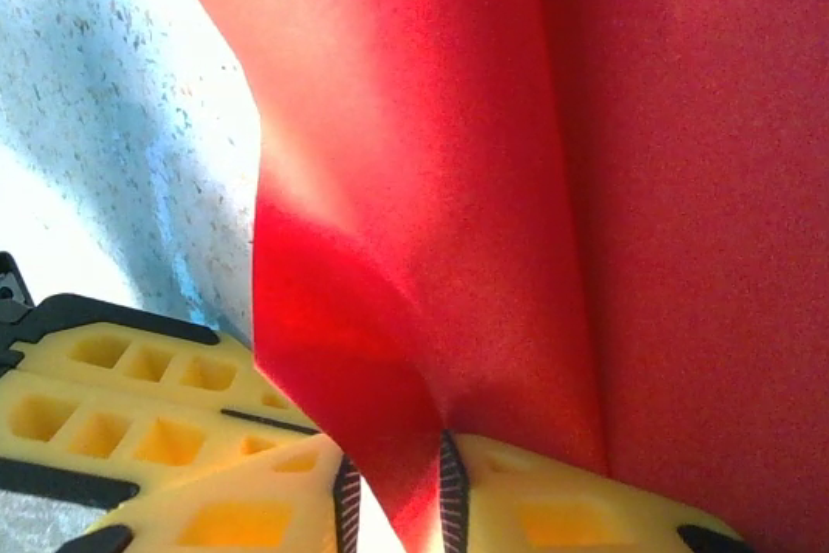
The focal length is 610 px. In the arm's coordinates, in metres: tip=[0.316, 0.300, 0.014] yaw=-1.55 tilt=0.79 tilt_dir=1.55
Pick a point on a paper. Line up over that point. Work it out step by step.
Paper: pixel (515, 138)
Where the gripper would land: (401, 462)
Offset right in the image: about 0.014 m
Offset up in the image: about 0.054 m
Image right, in the arm's axes = (cos(yaw), sin(yaw)) = (cos(-1.55), sin(-1.55)) = (0.021, -1.000)
Image up, in the arm's axes = (-sin(yaw), cos(yaw)) = (1.000, 0.021)
Move = offset right * image right + offset up * image up = 0.014 * (0.021, -1.000) + 0.054 * (1.000, 0.021) = (0.054, -0.013) m
Goal = tip + move = (0.316, 0.300) + (0.054, -0.013) = (0.370, 0.287) m
Distance to move = sqrt(0.054^2 + (-0.013)^2) = 0.056 m
Lined up to begin with (within 0.02 m)? 0.056 >= 0.02, so no
